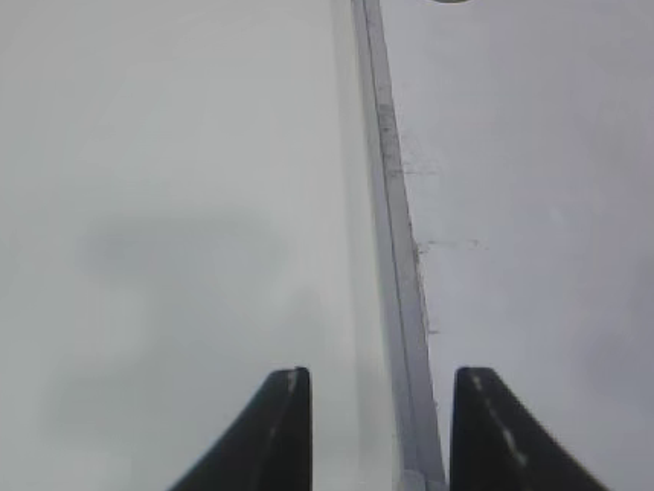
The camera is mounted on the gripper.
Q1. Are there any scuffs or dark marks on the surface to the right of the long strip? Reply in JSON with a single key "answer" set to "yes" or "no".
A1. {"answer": "yes"}

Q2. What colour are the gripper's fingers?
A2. Black

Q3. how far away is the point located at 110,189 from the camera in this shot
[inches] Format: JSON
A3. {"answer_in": 16.7}

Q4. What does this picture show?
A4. Two dark gripper fingers reach in from the bottom over pale, mostly bare surfaces divided by a long grey strip.

